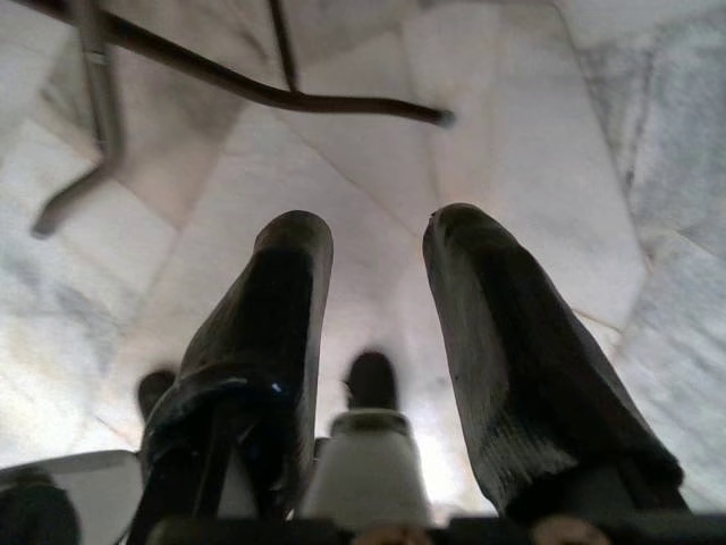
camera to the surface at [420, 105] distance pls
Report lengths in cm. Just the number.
68.6
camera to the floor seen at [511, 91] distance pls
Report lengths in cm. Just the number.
67.9
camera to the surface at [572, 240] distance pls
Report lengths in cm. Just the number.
66.3
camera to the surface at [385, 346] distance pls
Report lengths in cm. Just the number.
65.8
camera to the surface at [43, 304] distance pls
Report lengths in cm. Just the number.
69.9
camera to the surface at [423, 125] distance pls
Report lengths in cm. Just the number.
68.1
